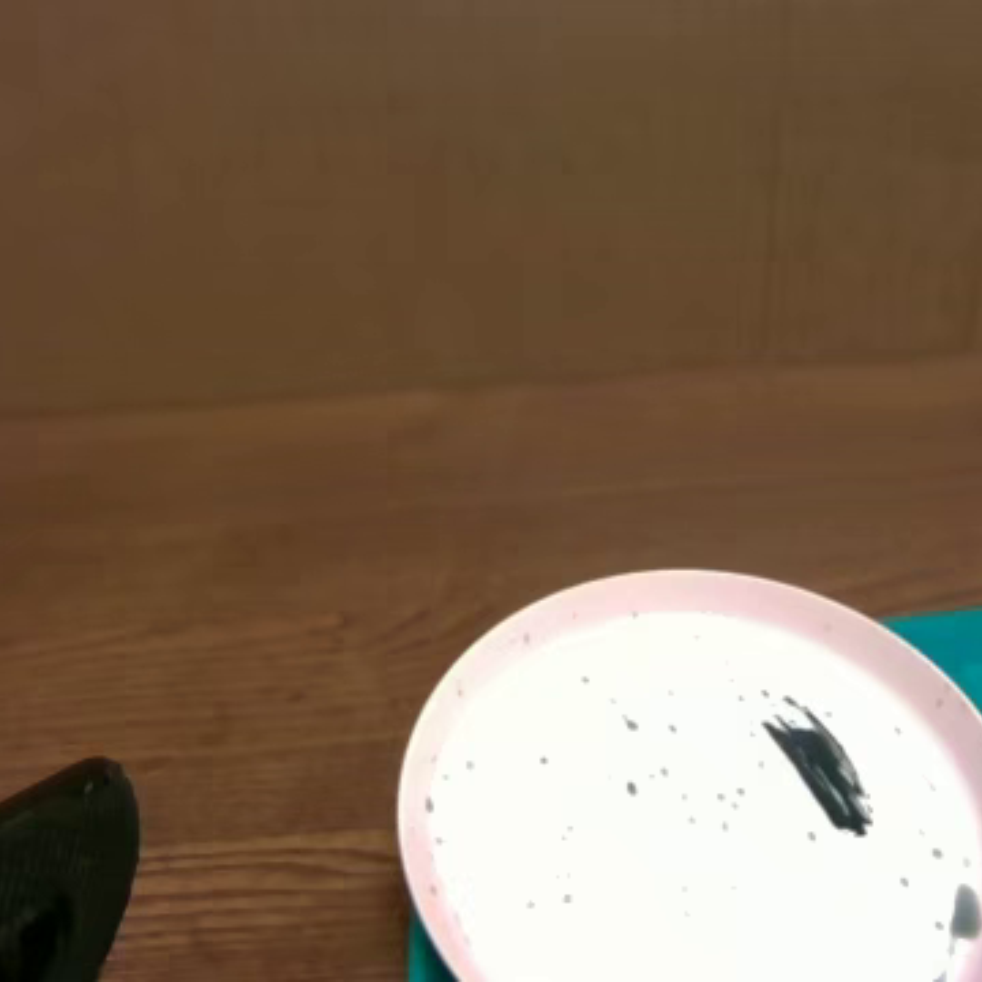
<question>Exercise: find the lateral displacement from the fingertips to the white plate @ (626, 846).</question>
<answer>1.9 centimeters to the right</answer>
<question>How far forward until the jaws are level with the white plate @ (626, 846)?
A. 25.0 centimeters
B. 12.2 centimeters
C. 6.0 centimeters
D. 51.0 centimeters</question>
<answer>B. 12.2 centimeters</answer>
